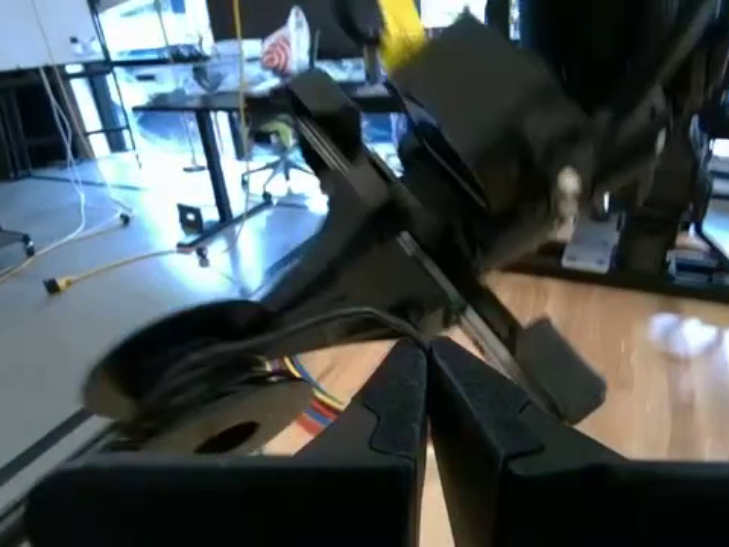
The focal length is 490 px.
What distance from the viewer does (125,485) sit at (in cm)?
3.5

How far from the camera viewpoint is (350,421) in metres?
0.066

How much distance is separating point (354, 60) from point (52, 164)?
2.846 metres

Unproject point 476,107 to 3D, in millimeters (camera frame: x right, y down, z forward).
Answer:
(33, -50, 146)

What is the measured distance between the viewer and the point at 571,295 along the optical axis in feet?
1.811

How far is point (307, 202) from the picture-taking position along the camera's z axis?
11.176 ft

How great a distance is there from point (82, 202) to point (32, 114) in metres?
0.968

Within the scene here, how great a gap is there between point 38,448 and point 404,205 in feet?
5.936

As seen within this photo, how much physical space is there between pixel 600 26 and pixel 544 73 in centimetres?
5.8

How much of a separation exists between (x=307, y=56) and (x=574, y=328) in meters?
3.145

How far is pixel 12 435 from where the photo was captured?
1.601 m

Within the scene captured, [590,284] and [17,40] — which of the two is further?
[17,40]

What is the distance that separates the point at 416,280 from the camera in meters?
0.183

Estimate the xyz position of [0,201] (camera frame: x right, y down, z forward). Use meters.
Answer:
(-2.818, -0.559, 3.786)

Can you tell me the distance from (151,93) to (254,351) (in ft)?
9.120

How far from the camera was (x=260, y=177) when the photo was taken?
354.8 centimetres

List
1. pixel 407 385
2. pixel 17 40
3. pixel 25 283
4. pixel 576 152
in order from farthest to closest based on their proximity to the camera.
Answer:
1. pixel 17 40
2. pixel 25 283
3. pixel 576 152
4. pixel 407 385

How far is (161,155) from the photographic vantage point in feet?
14.679

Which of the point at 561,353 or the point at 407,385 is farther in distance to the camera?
the point at 561,353

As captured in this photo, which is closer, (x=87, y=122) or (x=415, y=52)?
(x=415, y=52)

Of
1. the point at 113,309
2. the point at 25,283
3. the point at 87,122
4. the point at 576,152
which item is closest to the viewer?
the point at 576,152

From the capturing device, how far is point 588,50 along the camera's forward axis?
18.5cm

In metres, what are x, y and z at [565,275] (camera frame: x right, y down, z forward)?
(0.238, 0.003, 0.577)
